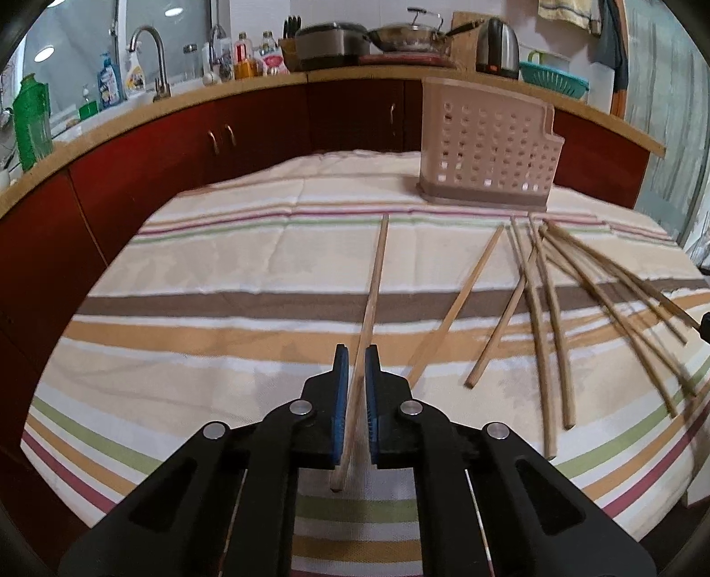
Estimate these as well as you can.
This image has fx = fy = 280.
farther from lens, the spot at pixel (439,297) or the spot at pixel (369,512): spot at pixel (439,297)
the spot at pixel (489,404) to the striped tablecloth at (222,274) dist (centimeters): 22.5
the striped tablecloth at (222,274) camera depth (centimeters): 22.3
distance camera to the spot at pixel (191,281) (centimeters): 21.8
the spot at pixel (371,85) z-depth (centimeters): 66.6
